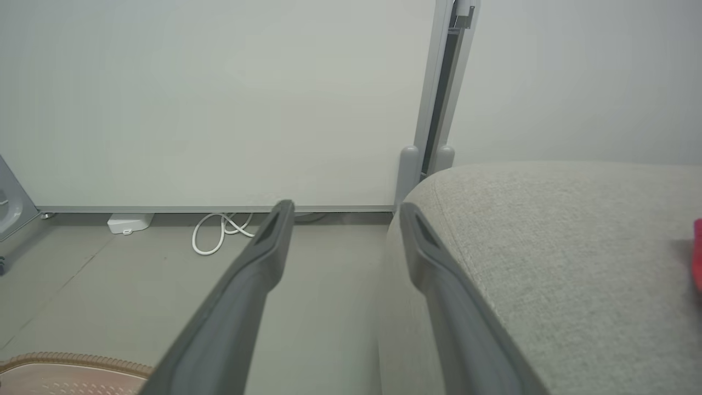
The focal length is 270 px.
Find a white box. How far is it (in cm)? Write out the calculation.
Position in the image: (130, 222)
Opposite edges: (107, 224), (149, 224)
Size in pixels = 149 - 107 = 42 px
Physical size ≈ 10.1 cm
Distance from the camera = focal length × physical size / size in pixels = 270 × 10.1 / 42 = 64.9 cm
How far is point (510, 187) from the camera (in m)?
0.243
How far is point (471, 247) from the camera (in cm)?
19.9
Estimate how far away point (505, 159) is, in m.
0.615
